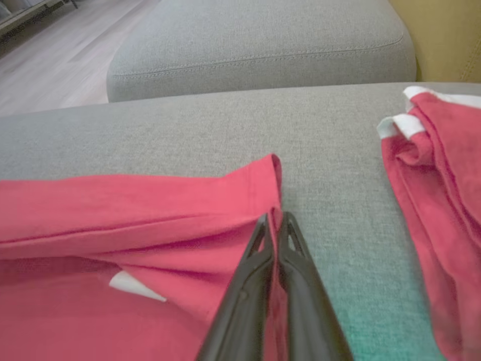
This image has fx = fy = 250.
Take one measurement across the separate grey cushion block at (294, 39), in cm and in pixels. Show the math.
Actual size ≈ 49.4 cm
Edges: (117, 52), (407, 32)
Size in pixels = √((407 − 117)² + (52 − 32)²) = 291 px
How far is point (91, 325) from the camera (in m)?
0.110
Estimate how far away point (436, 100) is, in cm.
13.6
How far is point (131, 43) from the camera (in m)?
0.429
